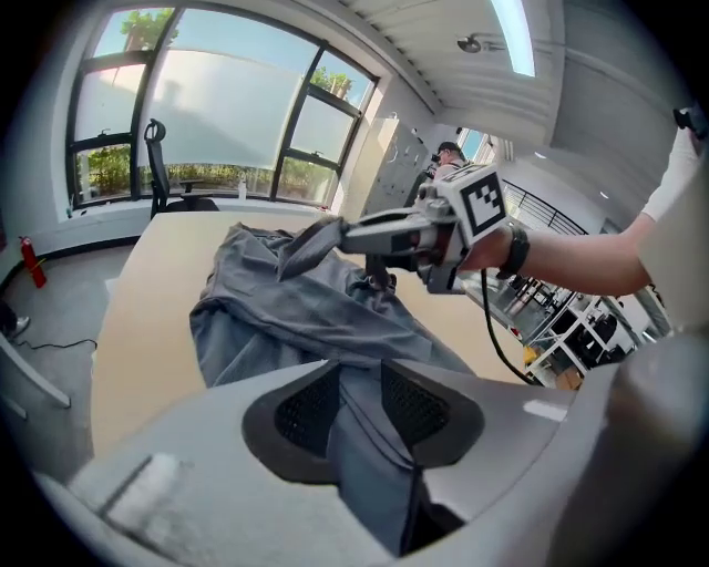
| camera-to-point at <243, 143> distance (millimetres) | 1331 |
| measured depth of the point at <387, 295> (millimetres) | 362 |
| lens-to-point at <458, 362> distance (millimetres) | 273 |
